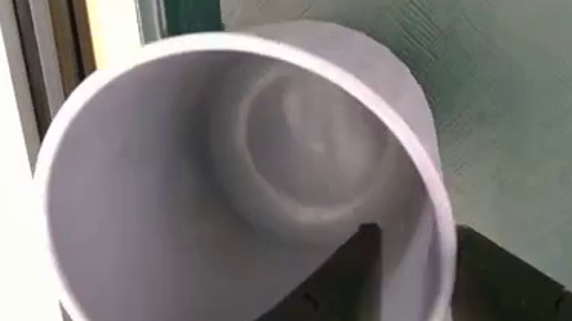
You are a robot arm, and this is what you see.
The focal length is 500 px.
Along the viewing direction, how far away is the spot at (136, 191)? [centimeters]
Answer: 14.1 cm
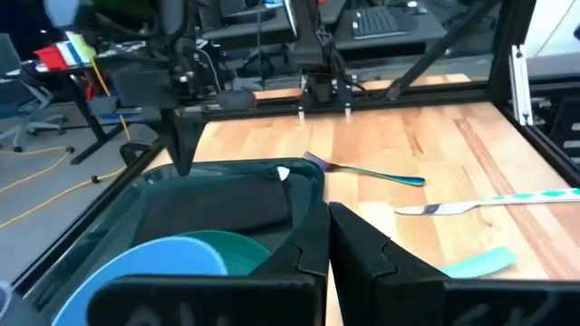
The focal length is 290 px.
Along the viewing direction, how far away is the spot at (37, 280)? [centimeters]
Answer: 38.3 cm
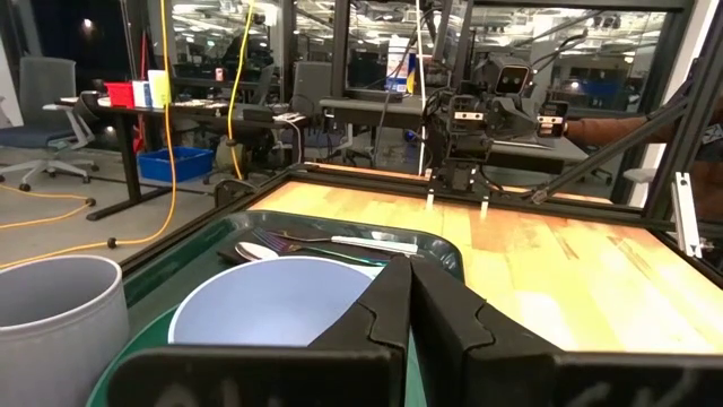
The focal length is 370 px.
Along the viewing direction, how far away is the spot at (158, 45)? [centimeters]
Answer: 461.7 cm
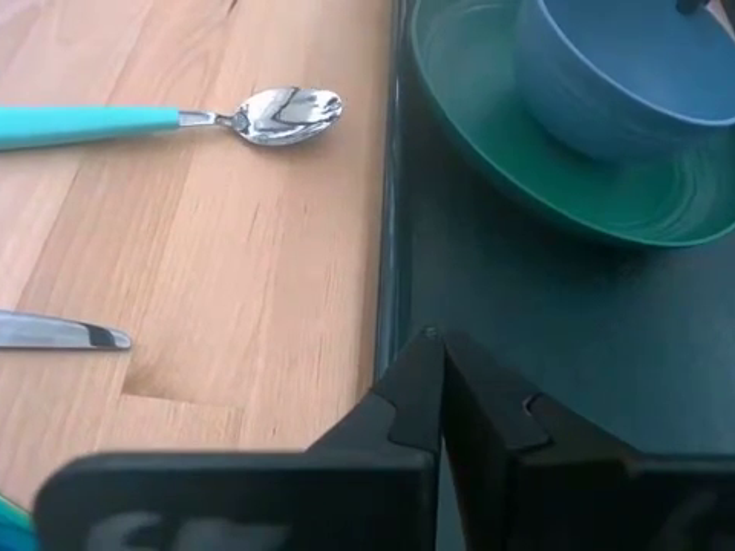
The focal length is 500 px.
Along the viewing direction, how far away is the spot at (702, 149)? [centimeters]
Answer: 33.7 cm
